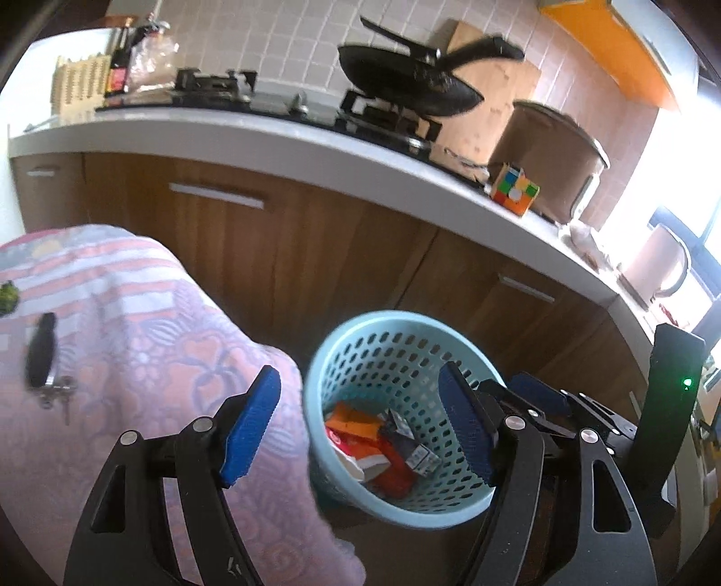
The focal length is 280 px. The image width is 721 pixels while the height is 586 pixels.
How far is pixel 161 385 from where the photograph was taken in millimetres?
147

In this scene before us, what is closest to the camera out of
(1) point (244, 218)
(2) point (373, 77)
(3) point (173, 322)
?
(3) point (173, 322)

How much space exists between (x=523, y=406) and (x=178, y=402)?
0.23m

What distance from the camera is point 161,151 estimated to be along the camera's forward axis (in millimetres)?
249

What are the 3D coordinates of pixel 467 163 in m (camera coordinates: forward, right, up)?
(0.550, 0.242, 0.308)

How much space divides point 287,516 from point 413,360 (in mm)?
312

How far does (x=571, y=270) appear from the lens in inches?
14.43

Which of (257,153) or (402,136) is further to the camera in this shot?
(402,136)

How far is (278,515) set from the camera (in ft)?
0.41

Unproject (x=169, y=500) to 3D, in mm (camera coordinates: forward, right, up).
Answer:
(99, -113, -118)

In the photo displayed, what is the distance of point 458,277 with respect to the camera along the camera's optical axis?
1.334 ft

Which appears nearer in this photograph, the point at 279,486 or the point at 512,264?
the point at 279,486

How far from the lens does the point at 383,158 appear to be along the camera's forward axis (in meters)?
0.29

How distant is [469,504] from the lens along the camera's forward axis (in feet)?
0.69

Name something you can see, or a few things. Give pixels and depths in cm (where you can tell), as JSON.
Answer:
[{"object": "light blue perforated basket", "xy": [397, 334], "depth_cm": 37.9}, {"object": "green crumpled scrap", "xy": [8, 300]}, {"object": "pink patterned cloth", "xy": [135, 343], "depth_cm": 15.4}, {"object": "colour cube", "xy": [514, 189], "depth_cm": 33.2}]

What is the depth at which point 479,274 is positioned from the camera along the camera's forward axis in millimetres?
402

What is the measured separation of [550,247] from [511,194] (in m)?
0.10

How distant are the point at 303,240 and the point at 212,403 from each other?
0.836 feet
